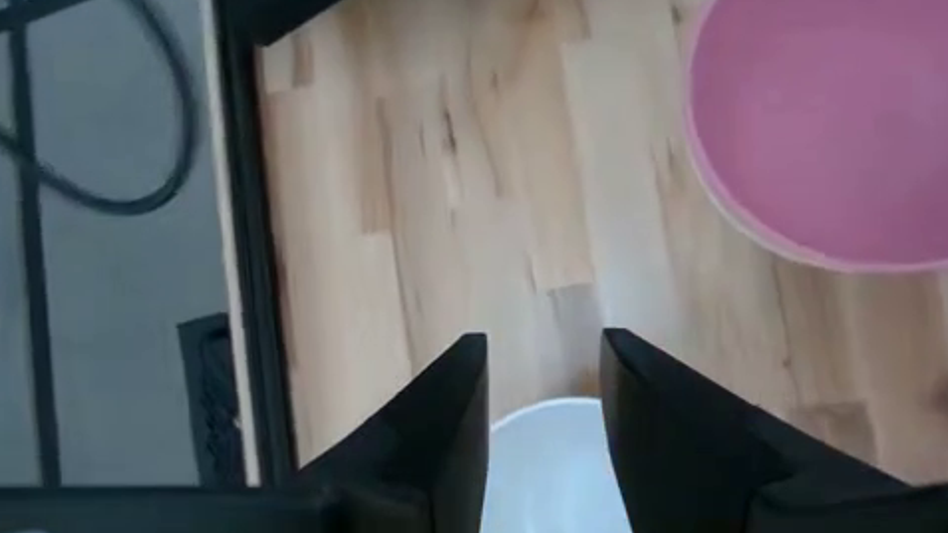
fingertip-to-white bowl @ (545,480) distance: 28.3 cm
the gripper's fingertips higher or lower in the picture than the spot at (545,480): higher
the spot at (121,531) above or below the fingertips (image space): below
